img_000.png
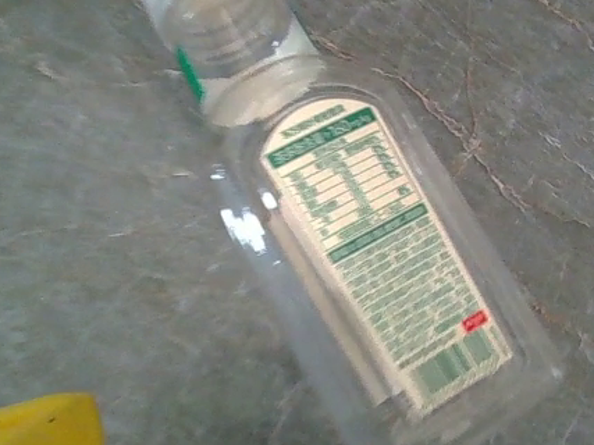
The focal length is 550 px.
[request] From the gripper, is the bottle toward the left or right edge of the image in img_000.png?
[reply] right
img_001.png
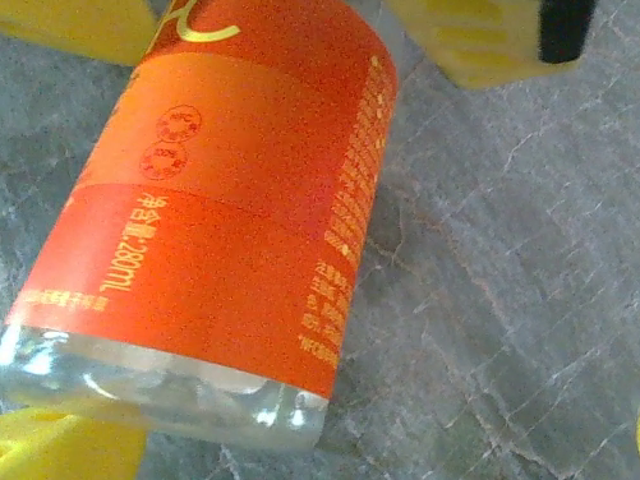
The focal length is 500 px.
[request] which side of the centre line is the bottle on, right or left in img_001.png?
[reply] left
